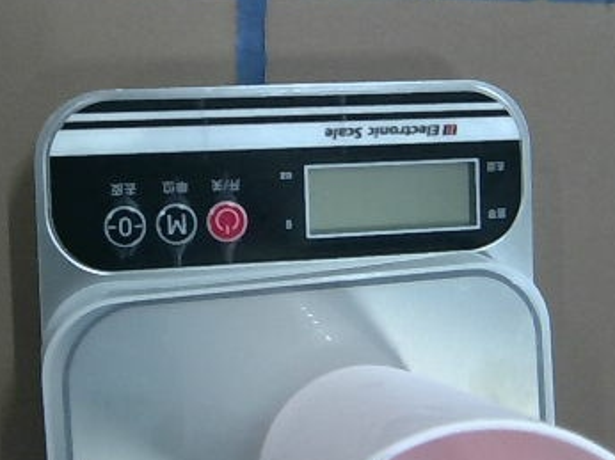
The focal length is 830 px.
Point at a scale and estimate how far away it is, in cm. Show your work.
Position in the image: (247, 240)
Endpoints: (43, 343), (547, 324)
Size in the image = √((547 - 43)² + (343 - 324)²) = 504 px
True size ≈ 14.4 cm
Distance = focal length × true size / size in the image = 830 × 14.4 / 504 = 23.7 cm
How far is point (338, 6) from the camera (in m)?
0.26
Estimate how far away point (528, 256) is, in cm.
25.7
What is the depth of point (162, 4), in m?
0.25
